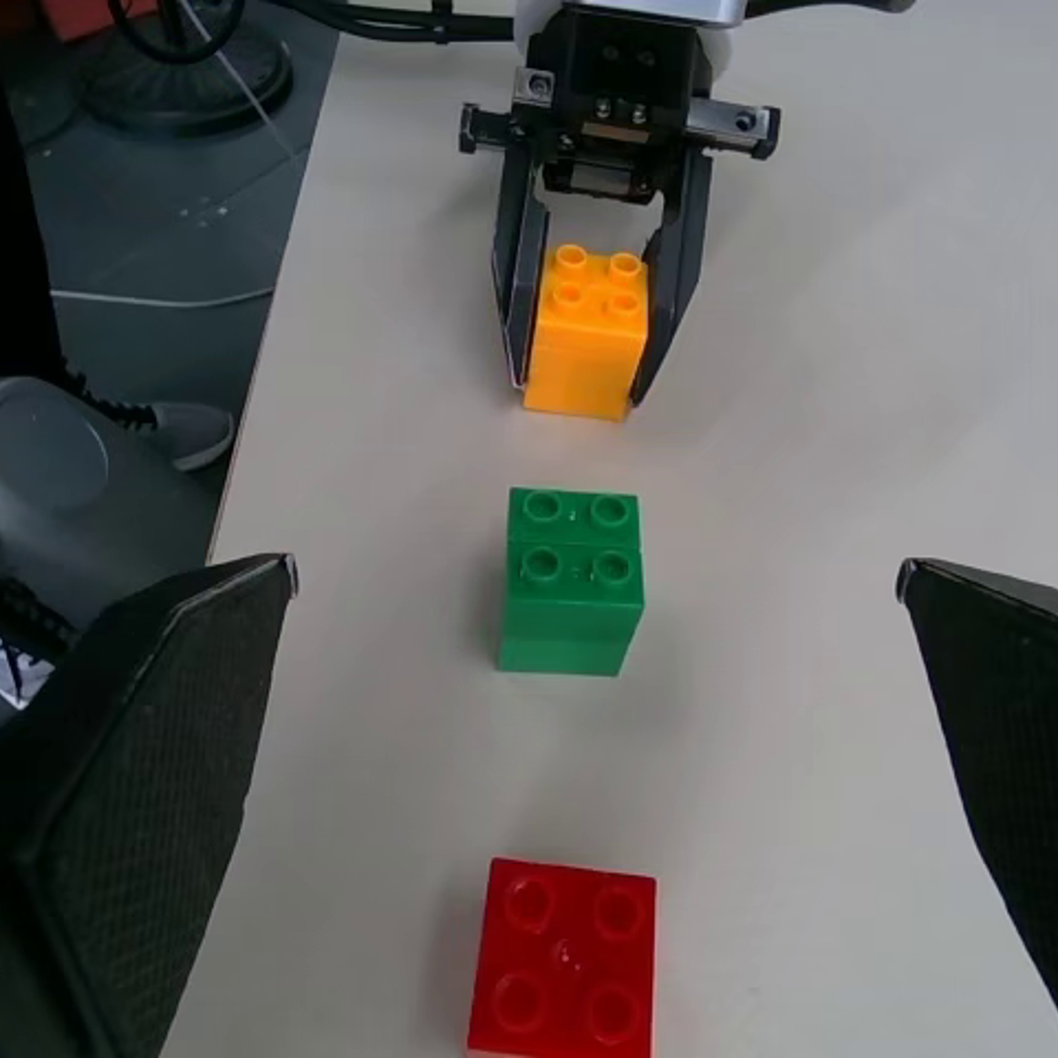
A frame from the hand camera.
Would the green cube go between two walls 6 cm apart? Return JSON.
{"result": true}
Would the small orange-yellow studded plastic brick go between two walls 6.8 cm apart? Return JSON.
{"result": true}
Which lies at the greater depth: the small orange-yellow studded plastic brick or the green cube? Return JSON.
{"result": "small orange-yellow studded plastic brick"}
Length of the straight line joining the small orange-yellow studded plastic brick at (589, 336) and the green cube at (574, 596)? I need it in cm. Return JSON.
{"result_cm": 8.1}
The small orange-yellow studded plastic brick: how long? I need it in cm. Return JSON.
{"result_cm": 4.5}
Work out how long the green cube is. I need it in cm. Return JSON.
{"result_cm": 4.4}
